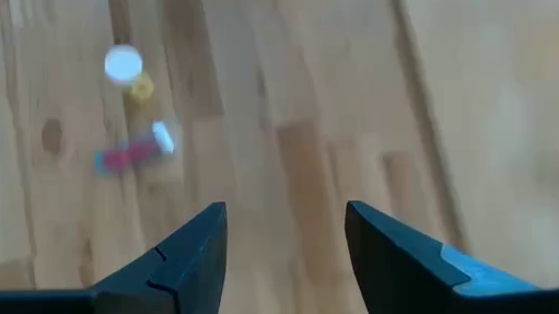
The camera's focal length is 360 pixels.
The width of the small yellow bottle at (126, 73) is 25 millimetres.
